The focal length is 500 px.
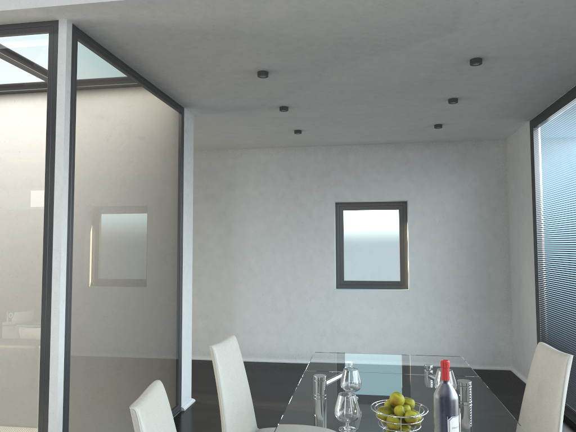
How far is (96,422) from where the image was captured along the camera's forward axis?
303 cm

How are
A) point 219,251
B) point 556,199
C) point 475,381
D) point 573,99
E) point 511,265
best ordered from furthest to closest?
point 219,251 > point 511,265 > point 556,199 > point 573,99 > point 475,381

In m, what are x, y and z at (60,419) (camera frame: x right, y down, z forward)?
(-1.22, 1.09, 2.67)

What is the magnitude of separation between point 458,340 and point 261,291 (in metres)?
2.44

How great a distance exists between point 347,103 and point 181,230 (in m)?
1.86

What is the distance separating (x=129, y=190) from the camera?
11.5ft

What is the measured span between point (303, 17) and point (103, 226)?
1746 millimetres

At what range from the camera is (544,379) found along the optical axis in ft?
7.45

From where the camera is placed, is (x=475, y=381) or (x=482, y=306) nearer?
(x=475, y=381)

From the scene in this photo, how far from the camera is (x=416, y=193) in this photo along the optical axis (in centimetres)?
608

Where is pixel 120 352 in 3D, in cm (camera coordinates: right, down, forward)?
(-112, 91, 333)

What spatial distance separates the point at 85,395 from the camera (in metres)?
2.91

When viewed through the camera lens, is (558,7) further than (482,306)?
No

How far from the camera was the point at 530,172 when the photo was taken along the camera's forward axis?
5.05 m

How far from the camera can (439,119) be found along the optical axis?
4991 millimetres

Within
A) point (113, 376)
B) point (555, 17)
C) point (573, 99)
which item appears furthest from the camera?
point (573, 99)

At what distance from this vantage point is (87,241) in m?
2.96

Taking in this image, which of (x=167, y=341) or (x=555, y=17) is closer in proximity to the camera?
(x=555, y=17)

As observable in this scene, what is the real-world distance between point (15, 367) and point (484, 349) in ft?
16.3

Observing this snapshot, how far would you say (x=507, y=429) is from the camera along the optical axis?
190 centimetres

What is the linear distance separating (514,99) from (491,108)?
308 millimetres

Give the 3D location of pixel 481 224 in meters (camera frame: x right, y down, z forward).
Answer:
(2.31, 0.10, 5.94)

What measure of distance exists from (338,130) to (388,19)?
2.65 metres
